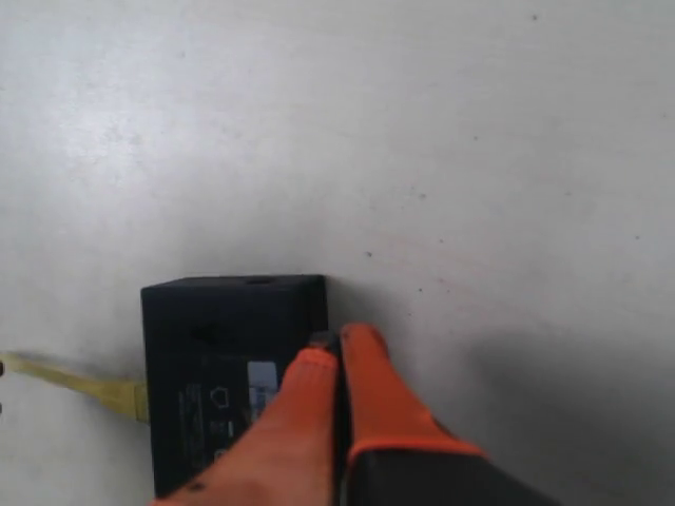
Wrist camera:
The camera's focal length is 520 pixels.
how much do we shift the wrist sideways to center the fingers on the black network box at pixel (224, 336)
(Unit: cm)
left 3.5 cm
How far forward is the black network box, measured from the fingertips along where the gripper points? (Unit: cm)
3.4 cm
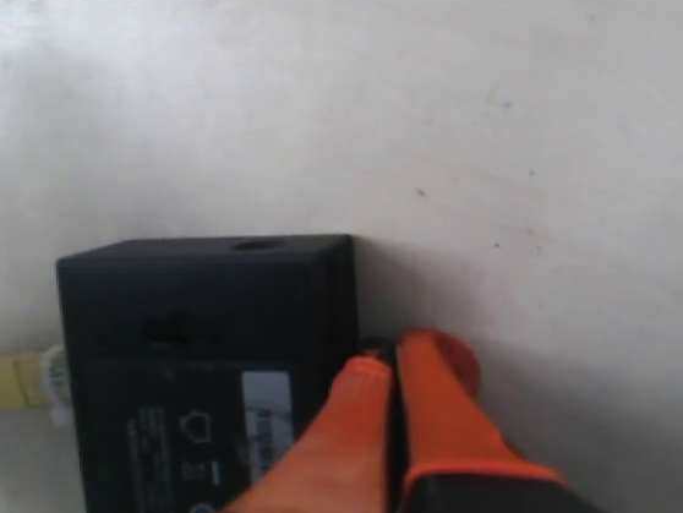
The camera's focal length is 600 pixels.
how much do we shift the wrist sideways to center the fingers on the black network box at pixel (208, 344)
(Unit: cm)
left 3.6 cm
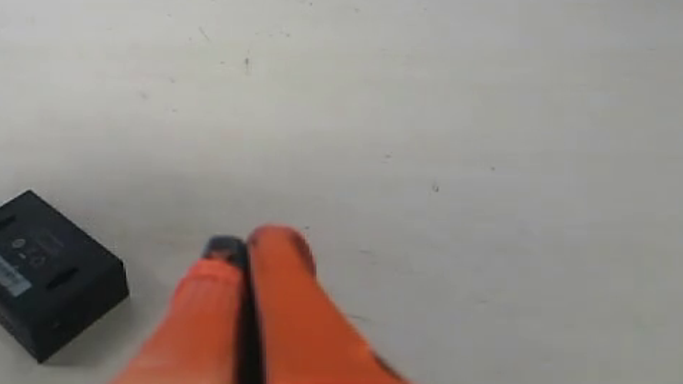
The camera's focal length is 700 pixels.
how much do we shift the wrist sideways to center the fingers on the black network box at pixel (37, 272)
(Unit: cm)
left 9.8 cm
